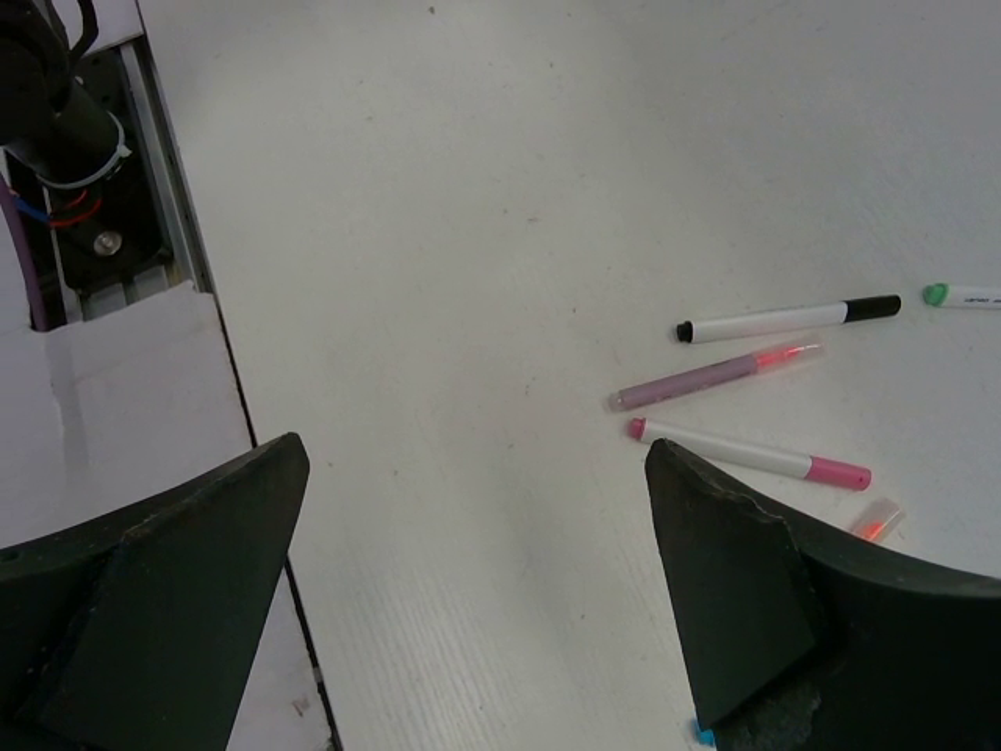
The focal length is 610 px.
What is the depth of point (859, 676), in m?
0.064
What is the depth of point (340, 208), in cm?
40.1
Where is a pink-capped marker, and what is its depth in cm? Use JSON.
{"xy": [751, 454], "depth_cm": 32.1}
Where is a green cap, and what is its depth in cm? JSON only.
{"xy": [937, 293], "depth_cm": 33.7}
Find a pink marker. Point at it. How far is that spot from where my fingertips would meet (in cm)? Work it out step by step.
Where the fingertips would meet: pixel (475, 453), depth: about 14.9 cm
Pink marker: pixel (718, 376), depth: about 33.3 cm
Forward = object depth - fingertip depth = 33.3 - 14.9 = 18.4 cm
Right of the fingertips: about 12.5 cm
Down from the fingertips: about -2.1 cm
Distance = sqrt(forward^2 + right^2 + down^2) = sqrt(18.4^2 + 12.5^2 + (-2.1)^2) = 22.3 cm
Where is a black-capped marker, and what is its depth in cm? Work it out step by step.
Position in the image: (790, 321)
Opposite edges: (675, 334), (901, 304)
Size in the image = sqrt((901 - 675)^2 + (334 - 304)^2) = 228 px
Actual size: about 12.5 cm
Distance = focal length * actual size / size in the image = 610 * 12.5 / 228 = 33.4 cm
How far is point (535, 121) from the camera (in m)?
0.409
